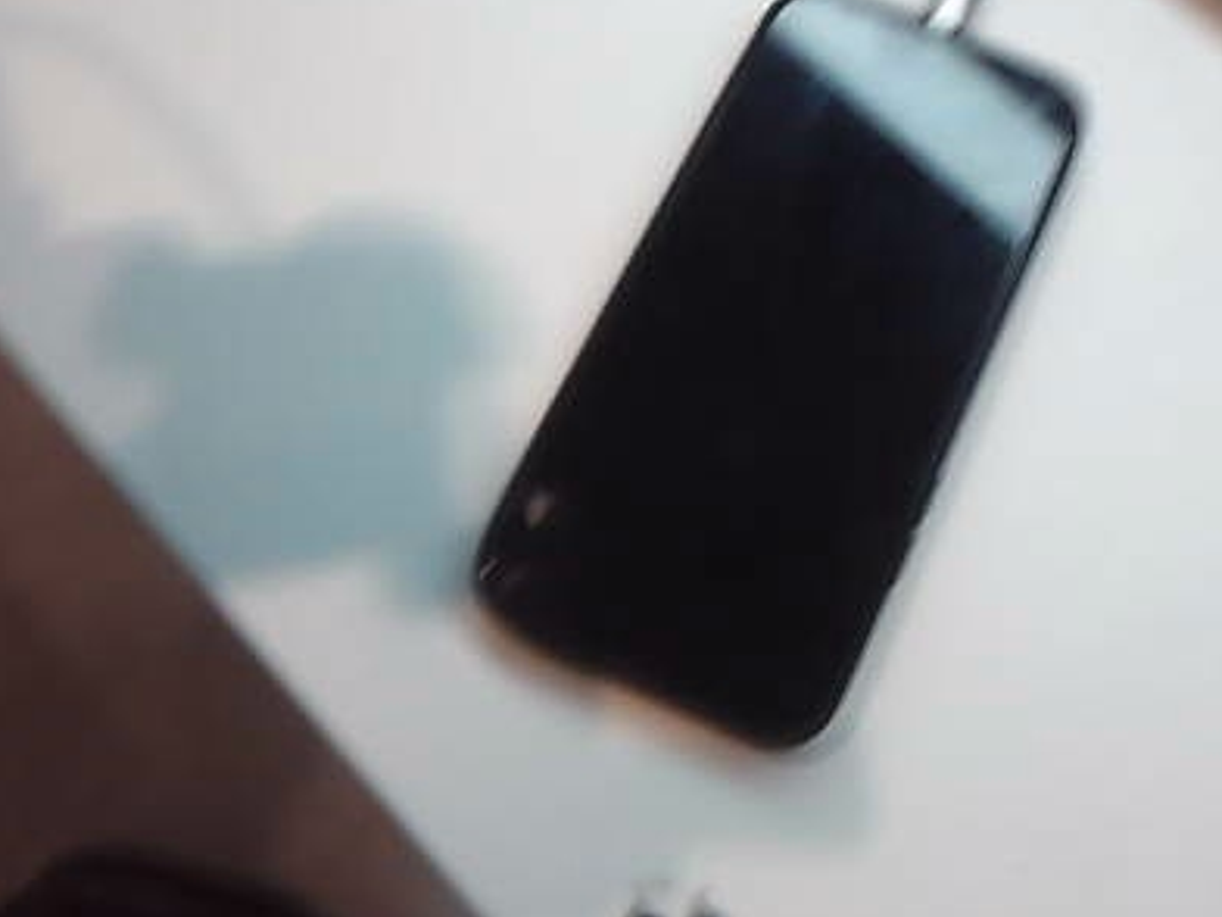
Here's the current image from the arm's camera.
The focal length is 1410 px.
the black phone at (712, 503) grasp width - 8.0 cm
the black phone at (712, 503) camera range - 29.4 cm
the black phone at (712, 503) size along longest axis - 16.5 cm
